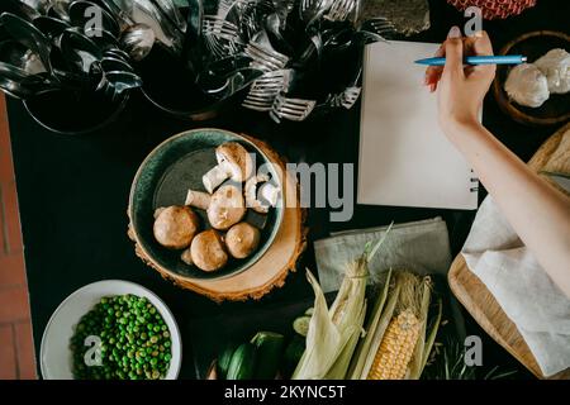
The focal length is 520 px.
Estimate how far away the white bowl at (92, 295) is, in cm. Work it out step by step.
Edges: (40, 342), (182, 342)
Real size across the view ~ 22.6 cm
Size in the image = 182 - 40 = 142 px
Distance from the camera = focal length * real size / size in the image = 520 * 22.6 / 142 = 82.8 cm
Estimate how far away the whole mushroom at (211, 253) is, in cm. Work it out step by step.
Edges: (208, 229), (208, 272)
Real size across the view ~ 6.6 cm
Size in the image = 272 - 229 = 43 px
Distance from the camera = focal length * real size / size in the image = 520 * 6.6 / 43 = 79.8 cm
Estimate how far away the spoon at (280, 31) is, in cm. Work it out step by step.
Edges: (278, 12), (286, 54)
Real size across the view ~ 6.1 cm
Size in the image = sqrt((286 - 278)**2 + (54 - 12)**2) = 43 px
Distance from the camera = focal length * real size / size in the image = 520 * 6.1 / 43 = 73.8 cm
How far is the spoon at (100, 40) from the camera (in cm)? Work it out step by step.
Edges: (88, 30), (116, 47)
Real size across the view ~ 4.5 cm
Size in the image = sqrt((116 - 88)**2 + (47 - 30)**2) = 33 px
Distance from the camera = focal length * real size / size in the image = 520 * 4.5 / 33 = 70.9 cm
